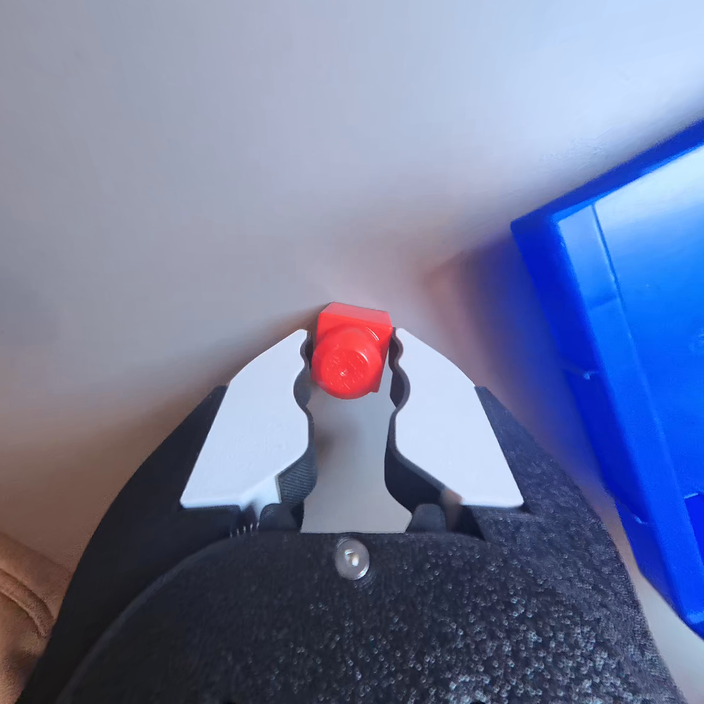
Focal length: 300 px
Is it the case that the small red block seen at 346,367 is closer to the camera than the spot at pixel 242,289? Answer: yes
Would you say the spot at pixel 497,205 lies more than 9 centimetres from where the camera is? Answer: yes
